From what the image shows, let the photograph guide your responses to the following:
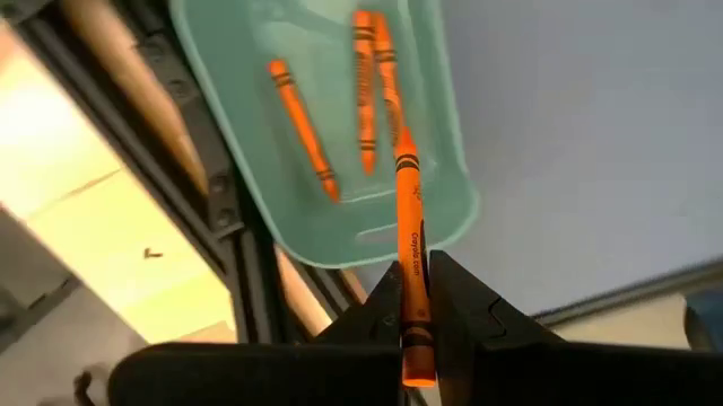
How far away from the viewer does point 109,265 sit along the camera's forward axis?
29.3 centimetres

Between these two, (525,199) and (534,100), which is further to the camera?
(525,199)

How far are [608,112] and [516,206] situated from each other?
7.7cm

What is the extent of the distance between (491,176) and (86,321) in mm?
1376

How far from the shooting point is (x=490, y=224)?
25.6 cm

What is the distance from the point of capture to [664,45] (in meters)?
0.196

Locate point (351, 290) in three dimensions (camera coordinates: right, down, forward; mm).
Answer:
(-10, 65, 283)

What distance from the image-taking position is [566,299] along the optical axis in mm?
284

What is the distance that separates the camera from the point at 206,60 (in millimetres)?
155

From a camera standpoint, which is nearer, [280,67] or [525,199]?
[280,67]

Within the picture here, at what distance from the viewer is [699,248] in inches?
10.08

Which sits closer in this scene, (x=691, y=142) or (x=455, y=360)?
(x=455, y=360)

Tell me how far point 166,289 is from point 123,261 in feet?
0.130

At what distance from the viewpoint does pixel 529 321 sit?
0.066 m

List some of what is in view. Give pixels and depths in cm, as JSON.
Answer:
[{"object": "orange crayon", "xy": [409, 265], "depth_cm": 9.3}]

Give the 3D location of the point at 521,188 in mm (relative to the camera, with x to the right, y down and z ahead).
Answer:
(103, -11, 241)

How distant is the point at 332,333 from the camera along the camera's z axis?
61mm

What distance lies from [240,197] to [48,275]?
133.8cm
